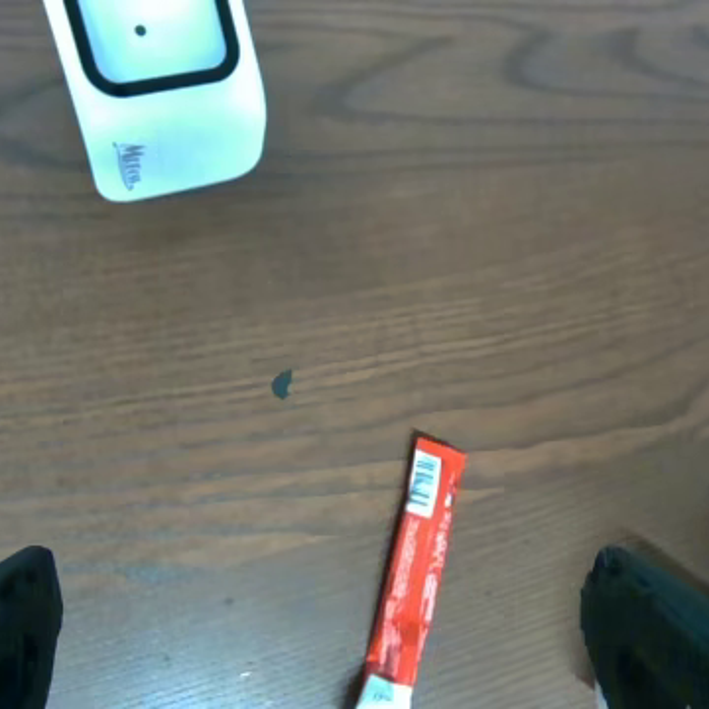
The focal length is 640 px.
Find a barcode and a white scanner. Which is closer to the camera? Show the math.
Barcode: pixel (426, 463), depth ≈ 34.5 cm
White scanner: pixel (160, 60), depth ≈ 29.2 cm
Compare the depths: 29.2 < 34.5
Answer: white scanner
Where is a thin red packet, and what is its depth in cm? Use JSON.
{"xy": [418, 560], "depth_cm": 33.3}
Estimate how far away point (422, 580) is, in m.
0.33
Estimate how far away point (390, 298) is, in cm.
36.9
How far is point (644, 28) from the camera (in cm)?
45.7
